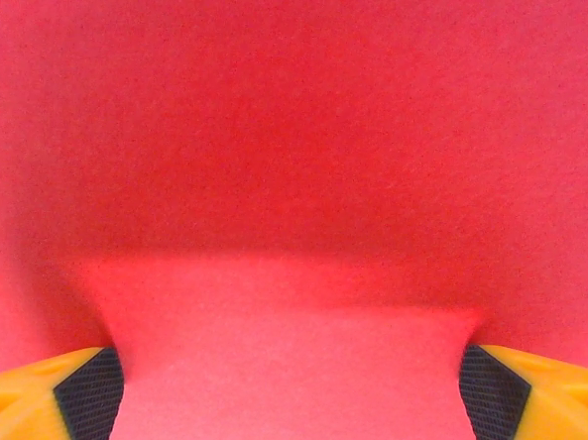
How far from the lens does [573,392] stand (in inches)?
2.66

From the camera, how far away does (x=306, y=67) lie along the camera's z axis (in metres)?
0.064

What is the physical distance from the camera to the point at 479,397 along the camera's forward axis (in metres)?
0.092

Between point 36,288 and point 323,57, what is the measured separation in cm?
7.6

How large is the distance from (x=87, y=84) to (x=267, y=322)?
0.059 m

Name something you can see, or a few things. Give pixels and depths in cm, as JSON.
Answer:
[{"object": "red sheet", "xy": [289, 129], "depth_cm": 6.9}]

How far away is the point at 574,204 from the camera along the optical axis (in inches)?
3.02

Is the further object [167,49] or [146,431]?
[146,431]

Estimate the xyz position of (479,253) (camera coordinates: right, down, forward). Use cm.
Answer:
(3.8, 0.7, 8.1)

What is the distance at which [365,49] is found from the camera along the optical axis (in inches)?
2.50

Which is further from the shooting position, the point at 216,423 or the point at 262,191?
the point at 216,423

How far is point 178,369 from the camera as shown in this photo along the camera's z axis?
3.68 inches

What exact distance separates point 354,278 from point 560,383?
1.60 inches

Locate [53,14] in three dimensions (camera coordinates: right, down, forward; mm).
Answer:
(-38, -33, 60)

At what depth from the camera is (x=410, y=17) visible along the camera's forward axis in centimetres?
6.2

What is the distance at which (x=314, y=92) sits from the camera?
0.066m

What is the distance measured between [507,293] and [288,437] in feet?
0.221
